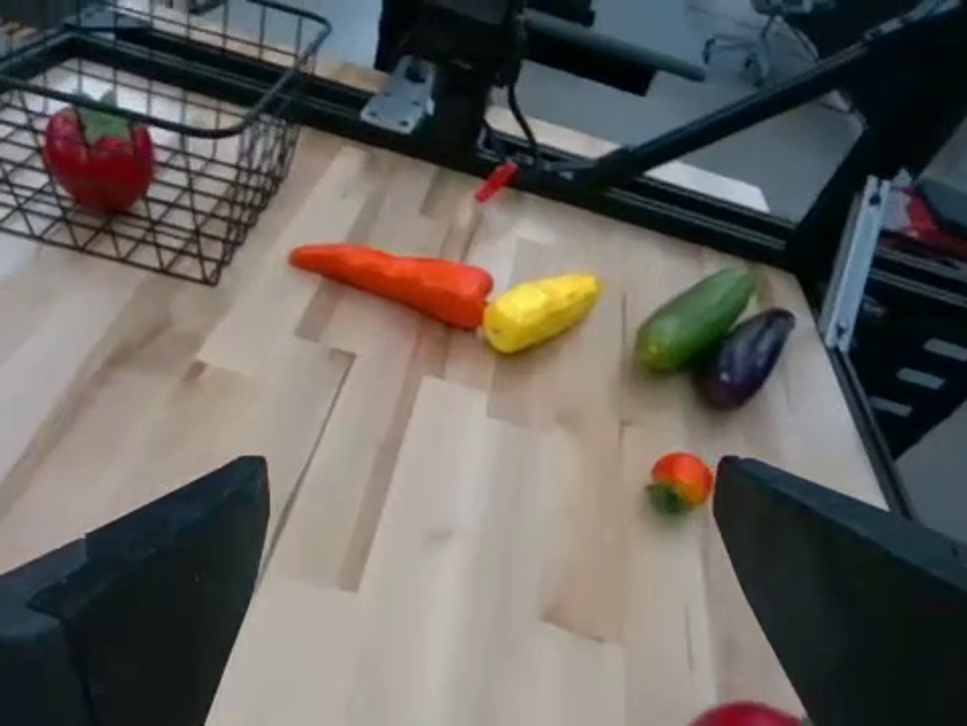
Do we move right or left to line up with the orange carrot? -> Left, that's it.
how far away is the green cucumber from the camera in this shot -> The depth is 0.466 metres.
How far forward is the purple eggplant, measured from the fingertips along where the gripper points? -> 0.336 metres from the fingertips.
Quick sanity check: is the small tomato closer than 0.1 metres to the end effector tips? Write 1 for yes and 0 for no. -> 0
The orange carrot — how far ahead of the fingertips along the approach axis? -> 0.344 metres ahead.
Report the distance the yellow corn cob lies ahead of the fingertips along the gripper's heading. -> 0.329 metres.
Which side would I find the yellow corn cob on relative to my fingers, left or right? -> right
